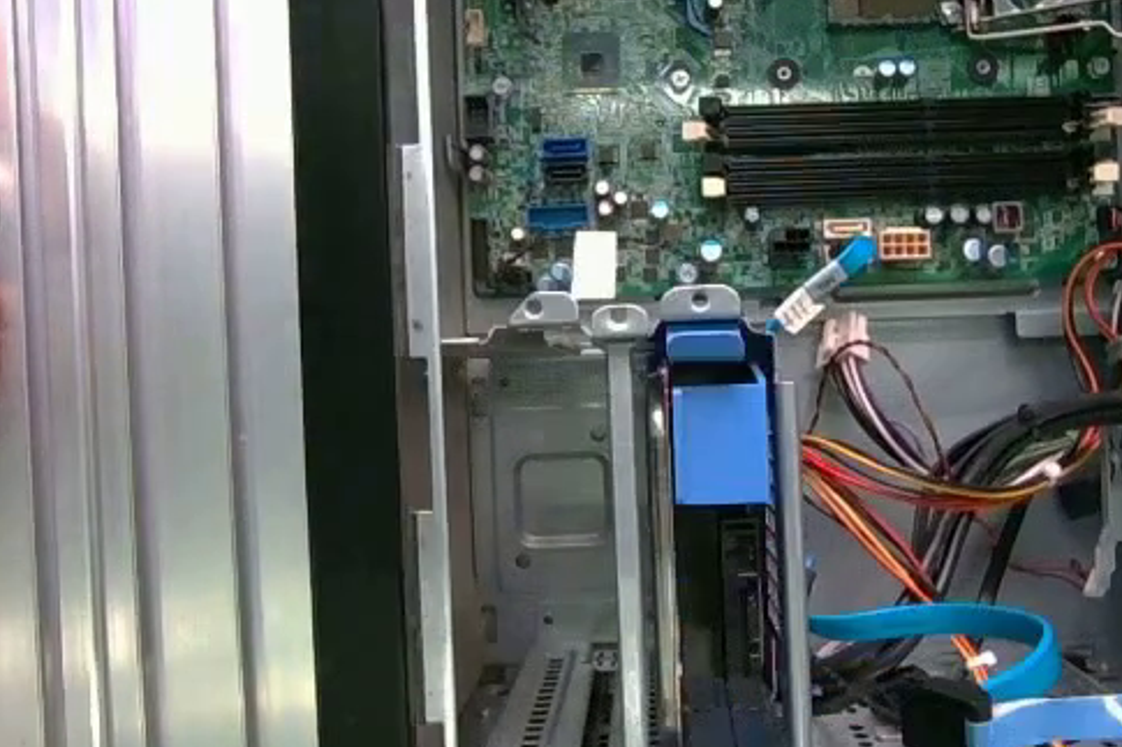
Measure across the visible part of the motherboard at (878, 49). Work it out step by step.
Real size ≈ 24.3 cm
Edge pixels: (461, 49), (1111, 49)
Size in the image = 1111 − 461 = 650 px
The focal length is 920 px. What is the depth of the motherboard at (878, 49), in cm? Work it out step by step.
Distance from the camera = focal length × real size ÷ size in the image = 920 × 24.3 ÷ 650 = 34.4 cm
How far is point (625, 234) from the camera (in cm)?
33.9
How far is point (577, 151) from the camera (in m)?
0.334
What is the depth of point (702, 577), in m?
0.205
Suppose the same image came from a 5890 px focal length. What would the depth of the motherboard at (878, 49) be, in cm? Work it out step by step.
Distance from the camera = focal length × real size ÷ size in the image = 5890 × 24.3 ÷ 650 = 220.2 cm
